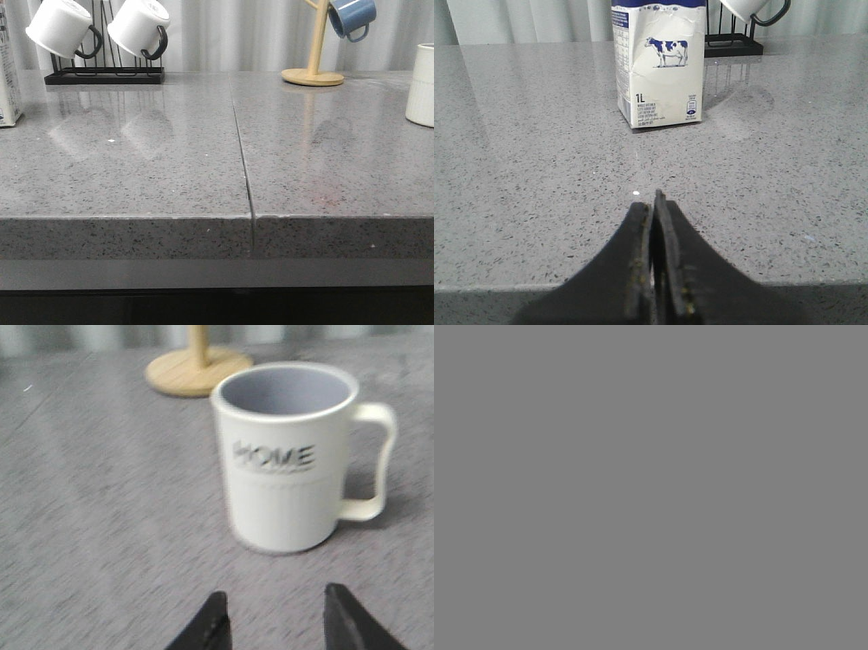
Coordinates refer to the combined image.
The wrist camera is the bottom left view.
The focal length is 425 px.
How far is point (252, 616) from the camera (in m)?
0.241
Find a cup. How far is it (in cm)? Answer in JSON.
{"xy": [286, 456], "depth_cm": 23.1}
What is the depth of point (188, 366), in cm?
52.9
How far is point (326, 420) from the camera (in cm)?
22.4
